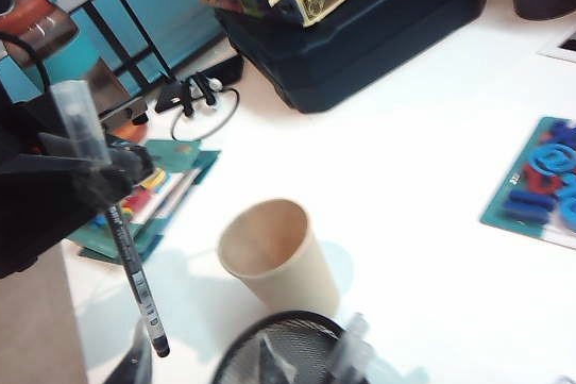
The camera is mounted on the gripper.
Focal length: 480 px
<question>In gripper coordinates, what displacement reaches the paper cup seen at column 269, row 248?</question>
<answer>right: 2.3 cm, then down: 18.8 cm, then forward: 23.8 cm</answer>
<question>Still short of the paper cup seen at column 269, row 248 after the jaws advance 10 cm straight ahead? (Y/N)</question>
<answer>Y</answer>
